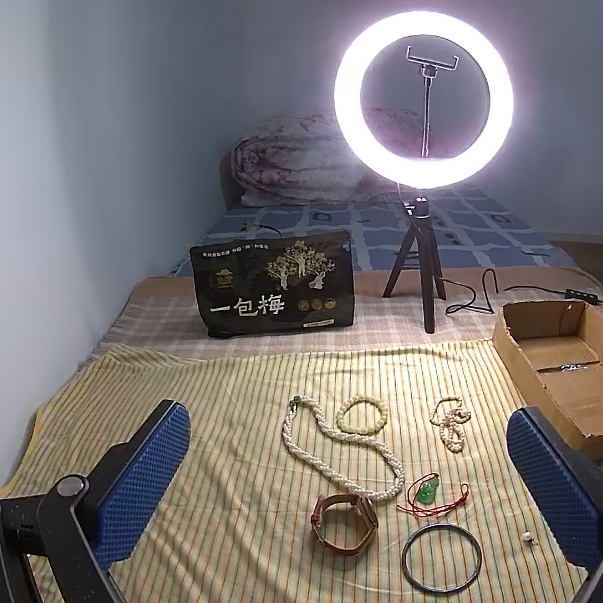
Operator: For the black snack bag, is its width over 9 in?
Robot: no
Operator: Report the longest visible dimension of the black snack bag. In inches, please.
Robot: about 9.1 in
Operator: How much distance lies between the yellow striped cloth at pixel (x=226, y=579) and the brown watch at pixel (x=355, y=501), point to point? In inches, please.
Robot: about 5.3 in
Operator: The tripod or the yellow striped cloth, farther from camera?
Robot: the tripod
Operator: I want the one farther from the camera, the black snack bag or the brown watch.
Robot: the black snack bag
